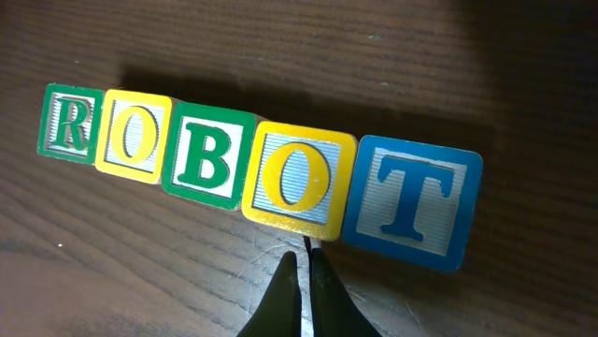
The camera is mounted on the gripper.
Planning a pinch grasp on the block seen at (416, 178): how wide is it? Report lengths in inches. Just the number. 1.2
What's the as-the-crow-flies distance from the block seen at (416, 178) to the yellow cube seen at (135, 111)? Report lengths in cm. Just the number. 9.2
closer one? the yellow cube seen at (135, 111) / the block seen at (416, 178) block
